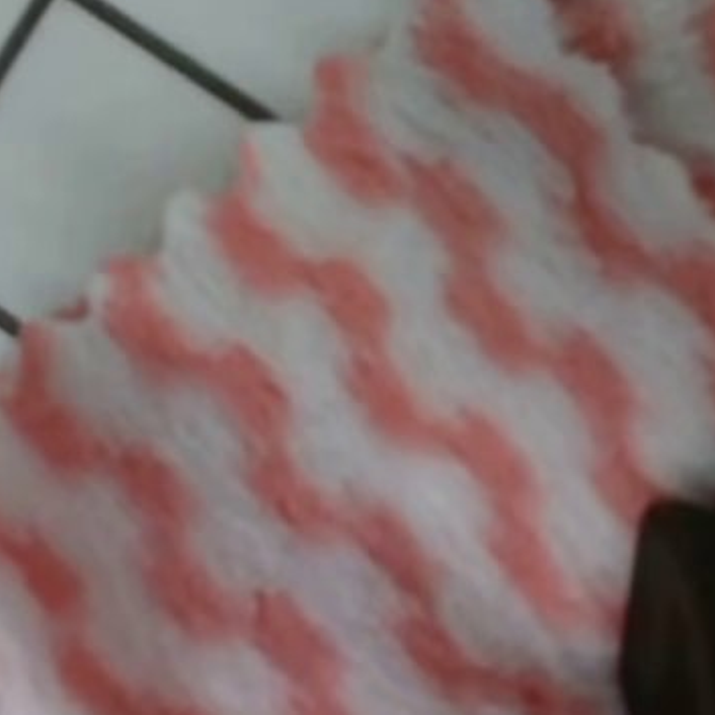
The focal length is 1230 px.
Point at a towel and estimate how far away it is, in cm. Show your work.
Position in the image: (327, 468)
Edge pixels: (241, 155), (617, 645)
Size in pixels = √((617 - 241)² + (645 - 155)²) = 618 px
Actual size ≈ 6.2 cm
Distance = focal length × actual size / size in pixels = 1230 × 6.2 / 618 = 12.3 cm
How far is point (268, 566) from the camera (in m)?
0.130
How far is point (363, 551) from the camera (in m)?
0.127
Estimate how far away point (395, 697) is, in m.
0.125
